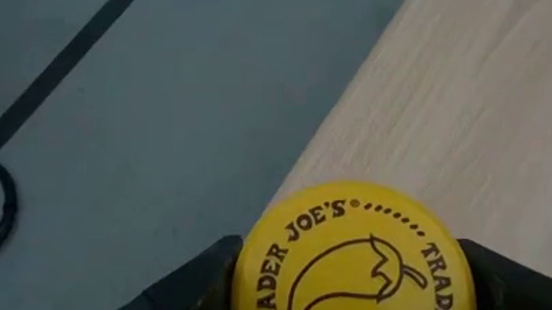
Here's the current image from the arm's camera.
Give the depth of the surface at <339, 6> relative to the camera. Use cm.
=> 114.0 cm, roughly.
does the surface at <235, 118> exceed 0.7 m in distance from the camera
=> Yes
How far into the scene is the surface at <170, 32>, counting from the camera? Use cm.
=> The surface at <170, 32> sits about 115.0 cm away.
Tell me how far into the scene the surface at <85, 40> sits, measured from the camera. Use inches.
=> 45.7 in.
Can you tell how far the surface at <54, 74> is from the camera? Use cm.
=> The depth is 112.7 cm.
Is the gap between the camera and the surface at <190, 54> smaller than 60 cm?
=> No
